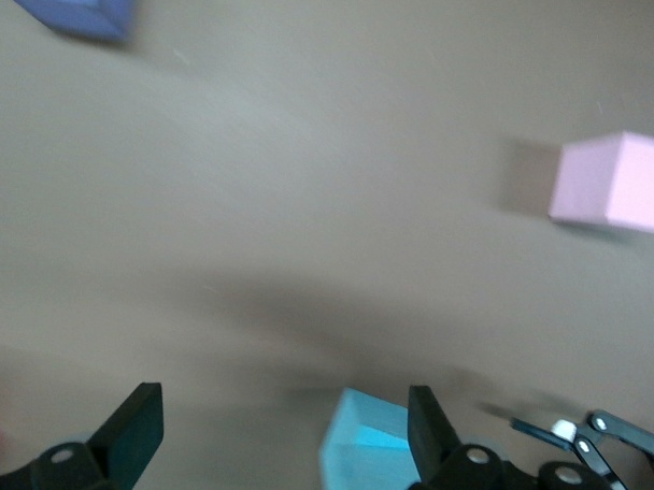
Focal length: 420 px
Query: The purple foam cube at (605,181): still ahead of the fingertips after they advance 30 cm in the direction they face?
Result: No
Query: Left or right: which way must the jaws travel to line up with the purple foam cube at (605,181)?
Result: Easy: right.
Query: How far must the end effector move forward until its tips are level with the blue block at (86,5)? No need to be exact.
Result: Approximately 11 cm.
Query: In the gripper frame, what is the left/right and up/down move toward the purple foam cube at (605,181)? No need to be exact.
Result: Move 21 cm right and 9 cm up.
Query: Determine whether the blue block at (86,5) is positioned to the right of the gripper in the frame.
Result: No
